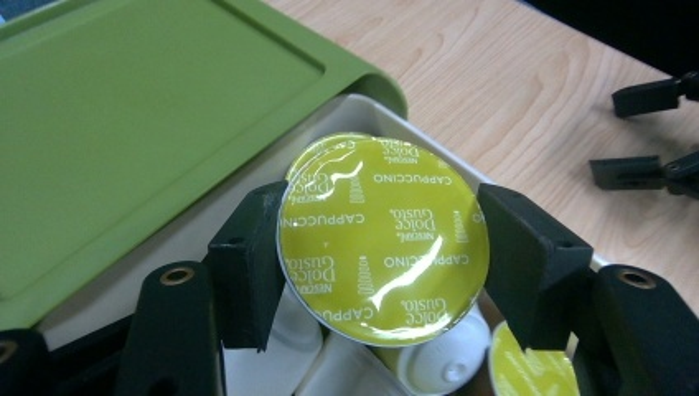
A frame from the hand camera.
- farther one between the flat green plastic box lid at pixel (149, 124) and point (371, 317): The flat green plastic box lid at pixel (149, 124)
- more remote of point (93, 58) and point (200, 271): Point (93, 58)
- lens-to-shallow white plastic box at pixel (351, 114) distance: 14.2cm
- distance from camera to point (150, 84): 13.0cm
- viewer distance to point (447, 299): 7.2cm
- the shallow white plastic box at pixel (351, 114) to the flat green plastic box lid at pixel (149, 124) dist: 7.2cm
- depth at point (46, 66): 13.3cm
